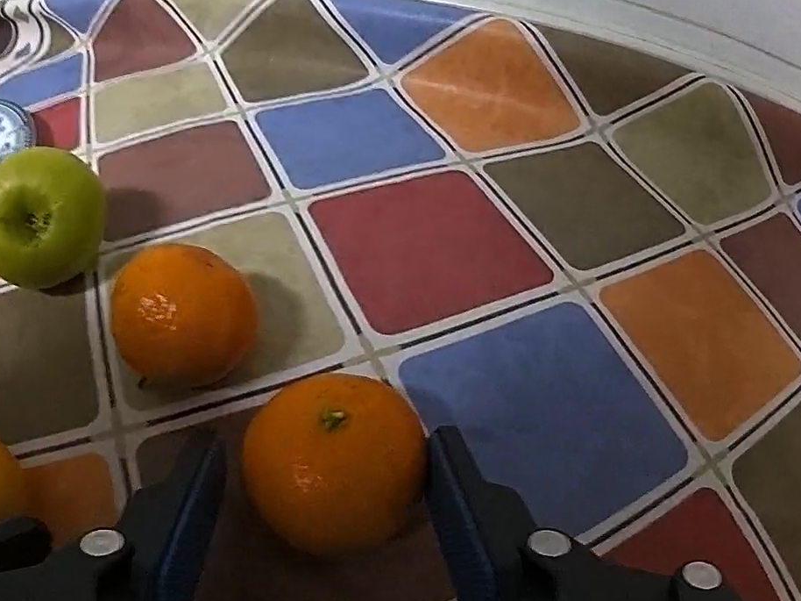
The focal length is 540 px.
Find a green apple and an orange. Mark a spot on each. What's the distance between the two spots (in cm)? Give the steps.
Green apple: at (41, 207), depth ≈ 15.5 cm
Orange: at (333, 452), depth ≈ 10.2 cm
Difference across the image ≈ 10.9 cm
Depth difference = 15.5 - 10.2 = 5.3 cm
Straight-line distance = sqrt(difference across the image^2 + depth difference^2) = sqrt(10.9^2 + 5.3^2) = 12.1 cm
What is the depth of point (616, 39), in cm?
21.5
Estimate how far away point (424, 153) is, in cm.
22.4
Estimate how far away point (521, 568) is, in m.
0.073
